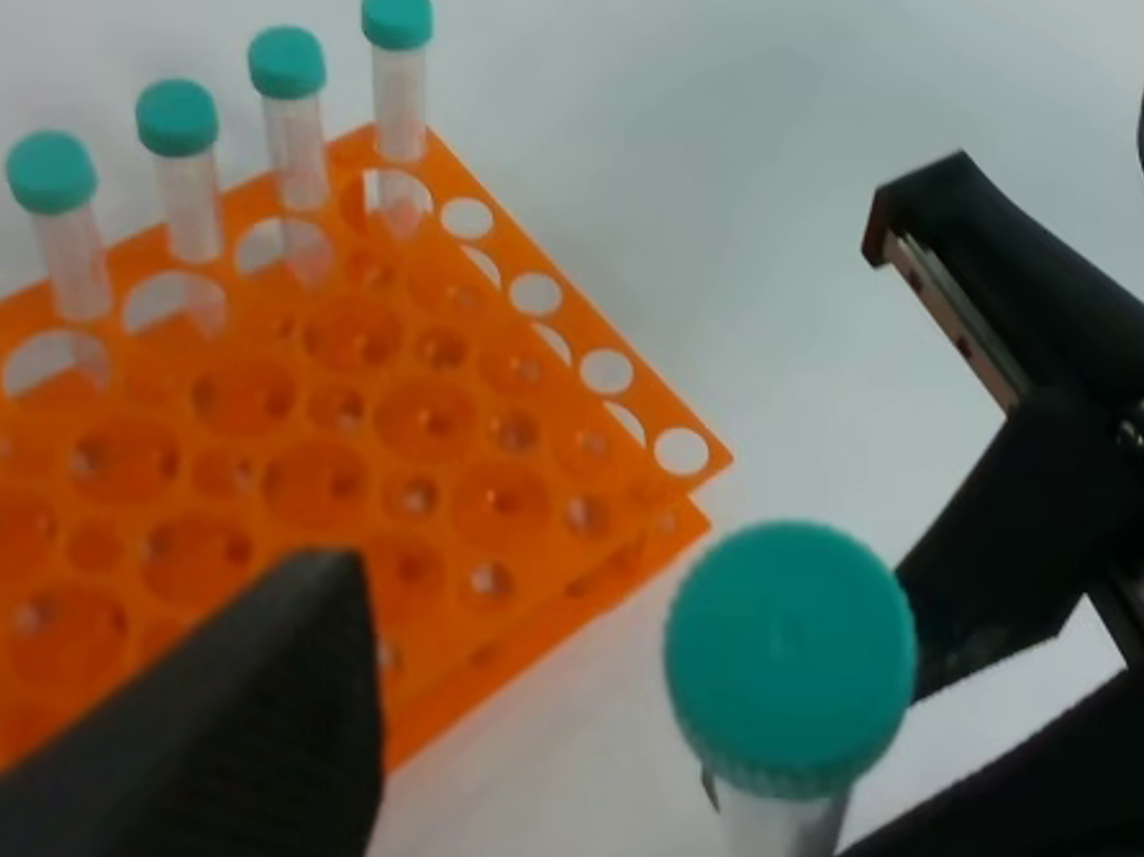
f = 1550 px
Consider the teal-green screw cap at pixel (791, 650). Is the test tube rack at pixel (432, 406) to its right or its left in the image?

left

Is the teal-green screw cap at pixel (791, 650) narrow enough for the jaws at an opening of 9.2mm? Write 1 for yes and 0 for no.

0

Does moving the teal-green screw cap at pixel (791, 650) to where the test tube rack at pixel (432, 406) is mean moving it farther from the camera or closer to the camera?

farther

